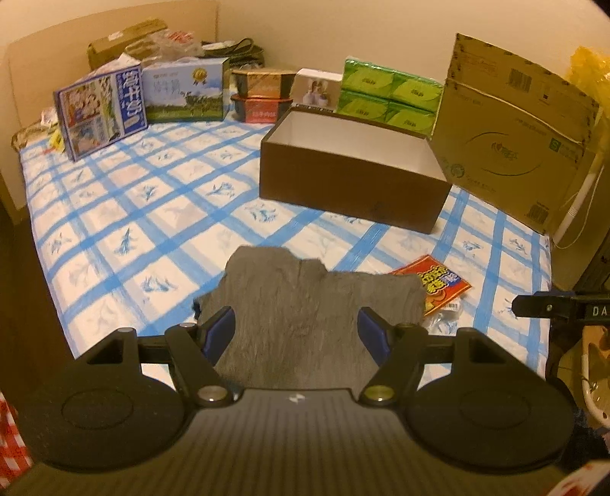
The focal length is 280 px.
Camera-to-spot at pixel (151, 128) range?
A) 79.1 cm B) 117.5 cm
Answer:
A) 79.1 cm
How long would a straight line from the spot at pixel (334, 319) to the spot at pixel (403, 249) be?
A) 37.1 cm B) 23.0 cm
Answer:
B) 23.0 cm
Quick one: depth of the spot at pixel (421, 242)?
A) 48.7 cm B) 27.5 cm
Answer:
A) 48.7 cm
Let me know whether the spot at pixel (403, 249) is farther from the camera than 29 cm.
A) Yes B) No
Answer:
A) Yes
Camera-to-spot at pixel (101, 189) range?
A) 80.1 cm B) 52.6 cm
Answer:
B) 52.6 cm
